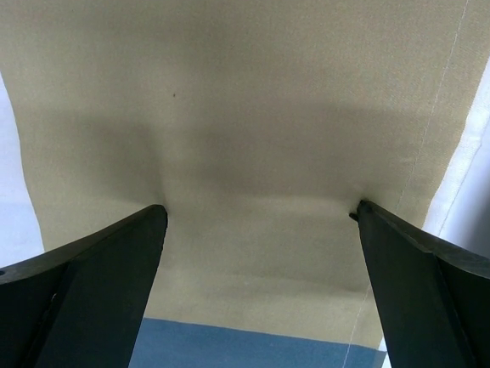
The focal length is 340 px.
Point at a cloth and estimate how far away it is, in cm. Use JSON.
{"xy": [255, 62], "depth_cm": 12.5}
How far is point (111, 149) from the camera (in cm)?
14.3
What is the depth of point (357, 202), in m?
0.148
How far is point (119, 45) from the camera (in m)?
0.125
